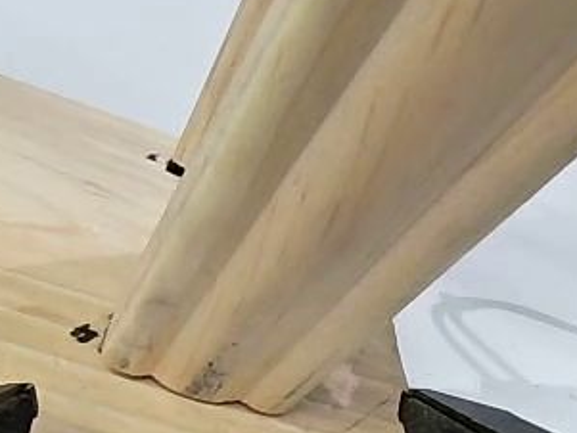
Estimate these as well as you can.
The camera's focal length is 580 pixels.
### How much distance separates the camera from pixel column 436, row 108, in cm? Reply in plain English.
Looking through the camera, pixel column 436, row 108 is about 8.8 centimetres away.

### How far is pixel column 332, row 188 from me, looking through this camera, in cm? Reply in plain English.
Pixel column 332, row 188 is at a depth of 9.5 centimetres.

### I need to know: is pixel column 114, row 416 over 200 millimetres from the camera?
Nope

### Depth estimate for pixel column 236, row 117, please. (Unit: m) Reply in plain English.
Relative to the camera, pixel column 236, row 117 sits at a depth of 0.094 metres.

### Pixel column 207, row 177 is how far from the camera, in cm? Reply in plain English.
The distance from the camera to pixel column 207, row 177 is 9.9 centimetres.

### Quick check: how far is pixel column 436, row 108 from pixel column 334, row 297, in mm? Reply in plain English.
Straight-line distance, pixel column 436, row 108 to pixel column 334, row 297: 36 millimetres.

